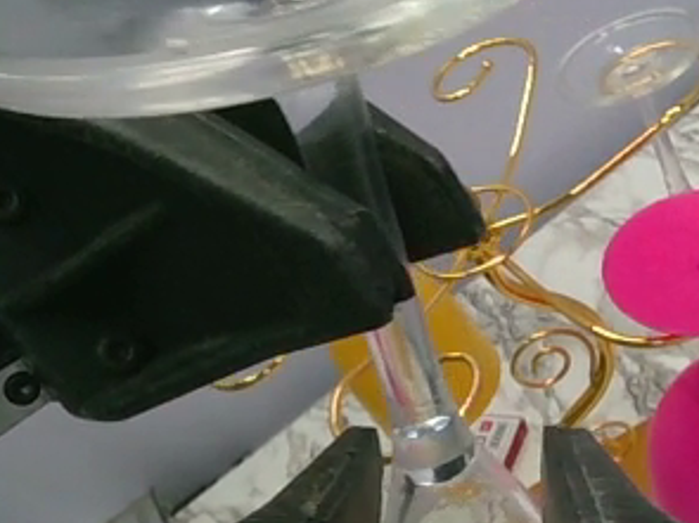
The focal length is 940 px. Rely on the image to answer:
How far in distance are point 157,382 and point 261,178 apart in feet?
0.171

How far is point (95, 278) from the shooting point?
15.6 centimetres

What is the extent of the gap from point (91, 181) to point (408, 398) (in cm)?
5.5

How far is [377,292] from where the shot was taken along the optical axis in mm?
108

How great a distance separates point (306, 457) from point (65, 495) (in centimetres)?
22.2

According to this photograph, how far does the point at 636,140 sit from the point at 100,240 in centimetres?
86.9

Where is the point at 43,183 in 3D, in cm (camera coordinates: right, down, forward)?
(-4.6, -1.2, 15.3)

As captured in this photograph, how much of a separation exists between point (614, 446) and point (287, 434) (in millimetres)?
334

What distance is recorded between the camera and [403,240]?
0.125m

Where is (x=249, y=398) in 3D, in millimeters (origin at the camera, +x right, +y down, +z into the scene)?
(-92, 132, 912)

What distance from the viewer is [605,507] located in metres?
0.099

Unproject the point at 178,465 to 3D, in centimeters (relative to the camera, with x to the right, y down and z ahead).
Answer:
(-15.9, 19.4, 90.9)

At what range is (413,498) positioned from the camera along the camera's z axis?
0.144 m

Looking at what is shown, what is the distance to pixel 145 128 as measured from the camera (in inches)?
4.86

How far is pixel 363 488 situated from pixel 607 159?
87.8 centimetres

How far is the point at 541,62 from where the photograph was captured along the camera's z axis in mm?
884

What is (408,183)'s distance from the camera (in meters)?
0.120

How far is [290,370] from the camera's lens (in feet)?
2.994
